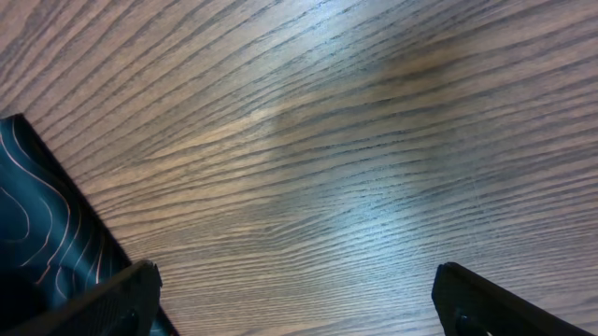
gap fingertips the patterned fabric seen at <63, 255> (cm)	24.1
